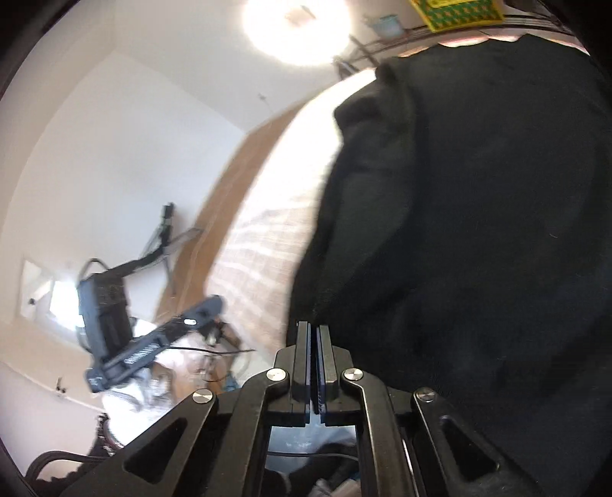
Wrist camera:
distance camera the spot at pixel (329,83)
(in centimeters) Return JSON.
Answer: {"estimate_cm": 148.2}
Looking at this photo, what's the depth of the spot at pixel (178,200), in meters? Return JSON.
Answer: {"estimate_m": 2.092}
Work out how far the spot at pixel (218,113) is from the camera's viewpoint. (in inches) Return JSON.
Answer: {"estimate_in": 82.1}
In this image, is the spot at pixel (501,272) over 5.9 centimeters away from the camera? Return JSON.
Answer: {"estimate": true}
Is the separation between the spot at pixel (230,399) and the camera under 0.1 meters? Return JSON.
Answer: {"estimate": true}
